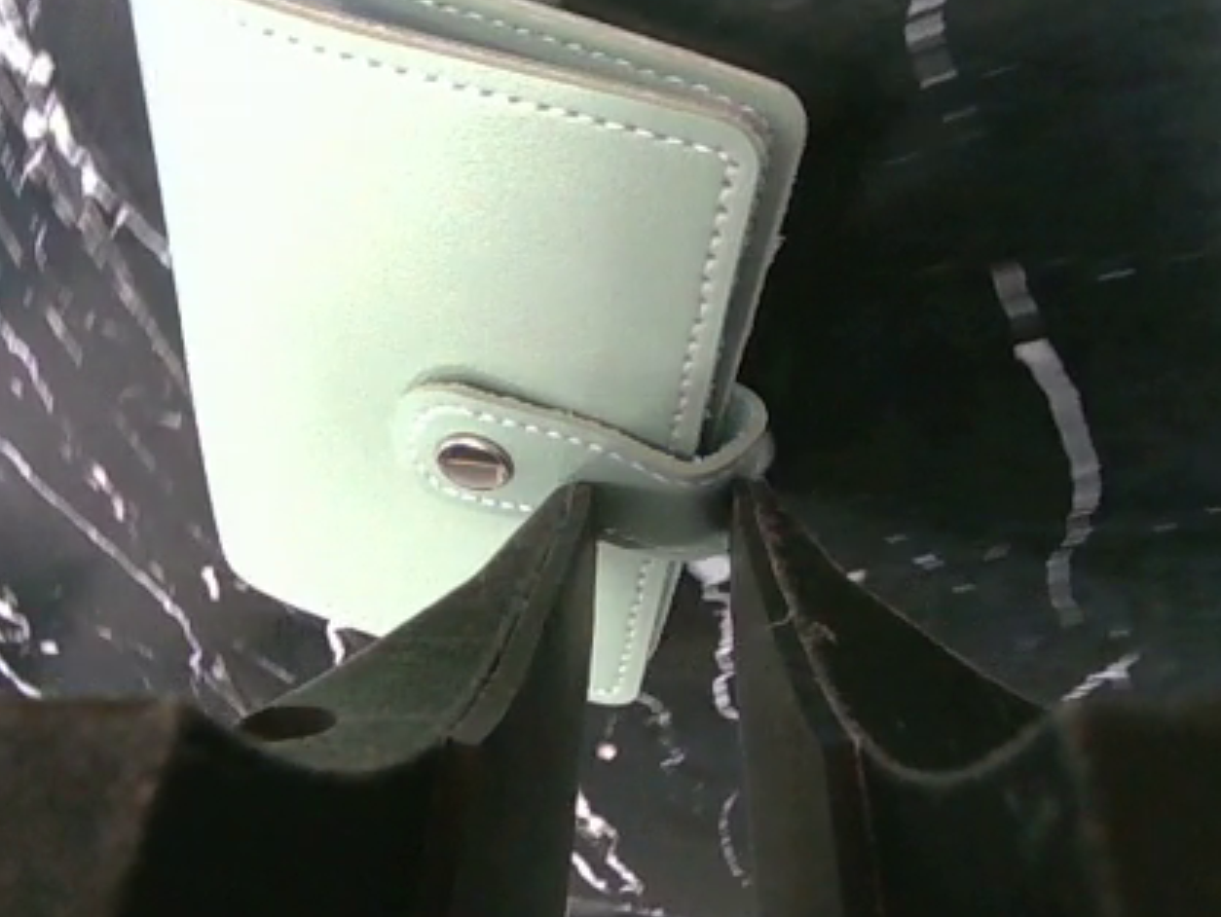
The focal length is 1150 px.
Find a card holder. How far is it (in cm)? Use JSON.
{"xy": [474, 220], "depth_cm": 12.4}
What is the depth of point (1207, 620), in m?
0.14
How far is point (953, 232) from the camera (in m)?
0.13
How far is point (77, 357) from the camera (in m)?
0.20
